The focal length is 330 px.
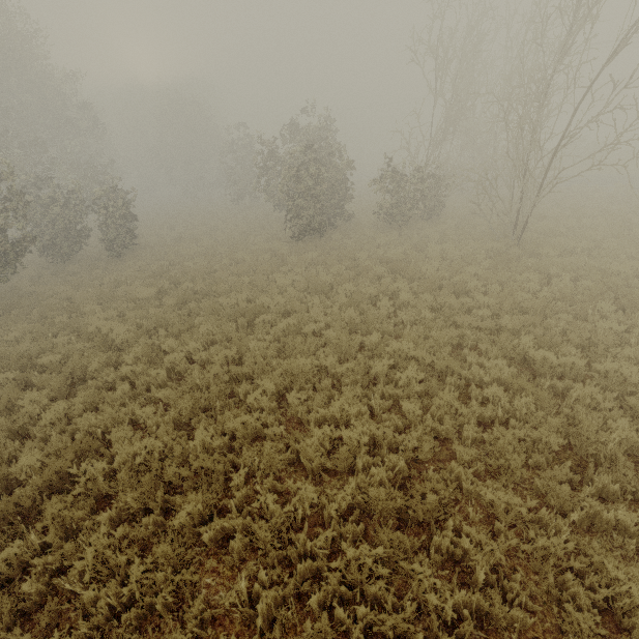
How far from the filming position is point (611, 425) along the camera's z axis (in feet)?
16.2

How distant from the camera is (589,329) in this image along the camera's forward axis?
817 centimetres

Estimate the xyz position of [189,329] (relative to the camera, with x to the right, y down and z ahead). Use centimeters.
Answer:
(-401, 32, 1018)

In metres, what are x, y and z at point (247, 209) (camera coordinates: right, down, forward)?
(-6.83, -10.33, 31.31)

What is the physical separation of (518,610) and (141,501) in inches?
198

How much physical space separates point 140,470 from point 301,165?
16.6 m

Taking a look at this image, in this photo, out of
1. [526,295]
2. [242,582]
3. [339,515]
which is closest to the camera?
[242,582]

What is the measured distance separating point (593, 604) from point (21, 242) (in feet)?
64.2

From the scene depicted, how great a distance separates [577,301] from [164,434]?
36.9ft

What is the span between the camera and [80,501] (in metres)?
5.22

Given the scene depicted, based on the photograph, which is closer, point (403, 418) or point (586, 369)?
point (403, 418)

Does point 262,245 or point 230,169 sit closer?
point 262,245

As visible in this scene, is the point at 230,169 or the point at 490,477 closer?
the point at 490,477

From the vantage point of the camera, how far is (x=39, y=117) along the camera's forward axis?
2552 cm

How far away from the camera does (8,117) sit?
2173cm

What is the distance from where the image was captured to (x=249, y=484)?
18.2 feet

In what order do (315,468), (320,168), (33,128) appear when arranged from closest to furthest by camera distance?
(315,468) < (320,168) < (33,128)

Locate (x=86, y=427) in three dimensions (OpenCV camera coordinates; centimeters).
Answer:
(-479, 221, 680)

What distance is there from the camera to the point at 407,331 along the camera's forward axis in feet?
29.0

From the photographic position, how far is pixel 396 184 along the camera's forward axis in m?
18.7

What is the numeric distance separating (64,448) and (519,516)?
8.03 meters

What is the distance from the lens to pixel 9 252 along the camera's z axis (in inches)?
525
